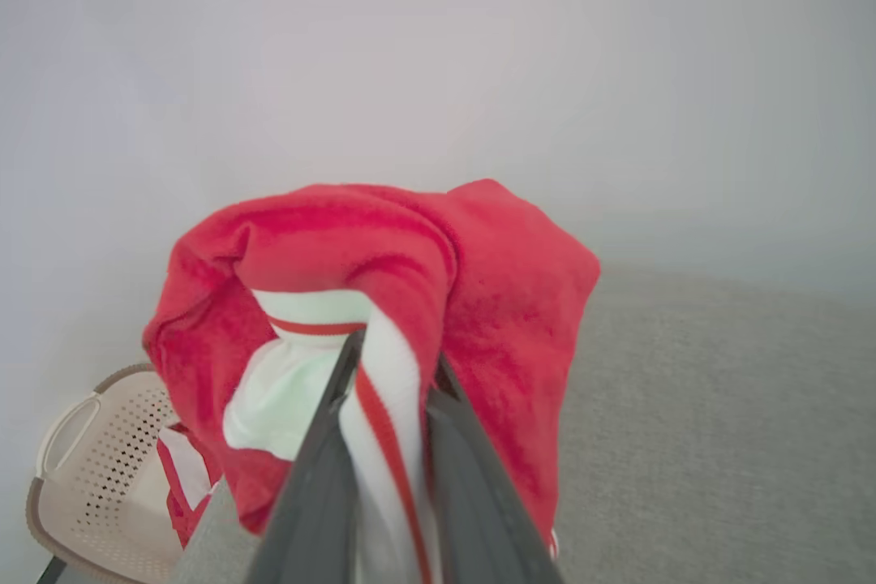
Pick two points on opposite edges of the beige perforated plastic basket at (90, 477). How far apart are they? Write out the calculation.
True span ≈ 16.2 cm
Endpoints: (33, 481), (163, 473)
Span in pixels = sqrt((163 - 33)^2 + (481 - 473)^2) = 130 px
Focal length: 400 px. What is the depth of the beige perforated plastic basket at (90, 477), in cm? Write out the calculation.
Depth = focal length * true span / span in pixels = 400 * 16.2 / 130 = 49.8 cm
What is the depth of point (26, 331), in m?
0.44
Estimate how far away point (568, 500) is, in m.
0.21
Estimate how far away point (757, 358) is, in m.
0.25
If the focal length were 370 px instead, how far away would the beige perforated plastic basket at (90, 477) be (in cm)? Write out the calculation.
Depth = focal length * true span / span in pixels = 370 * 16.2 / 130 = 46.1 cm
